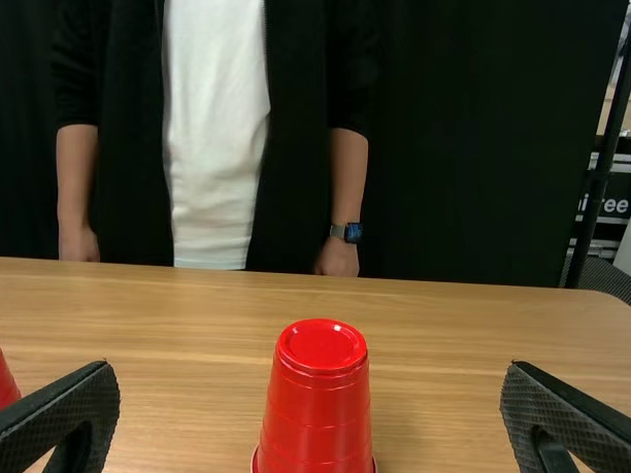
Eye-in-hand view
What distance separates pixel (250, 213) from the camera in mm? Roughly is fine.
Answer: 673 millimetres
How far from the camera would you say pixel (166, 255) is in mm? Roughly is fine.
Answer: 692 millimetres
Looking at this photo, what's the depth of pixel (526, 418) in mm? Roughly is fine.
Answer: 85 millimetres
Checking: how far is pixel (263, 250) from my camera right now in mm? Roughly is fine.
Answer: 693 millimetres
